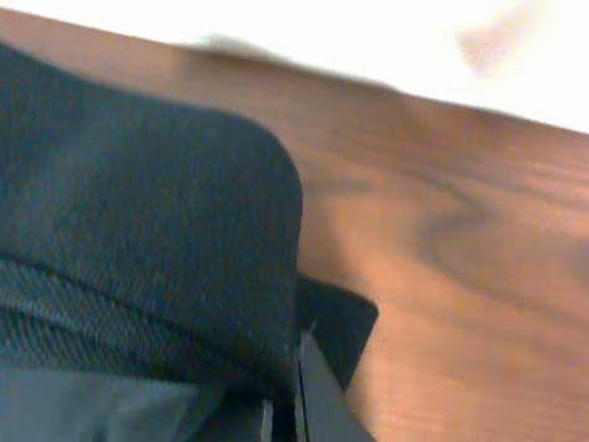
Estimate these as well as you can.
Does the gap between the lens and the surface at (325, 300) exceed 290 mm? No.
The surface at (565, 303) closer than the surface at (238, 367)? No.
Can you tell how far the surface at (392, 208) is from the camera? In camera coordinates, the surface at (392, 208) has a depth of 243 mm.
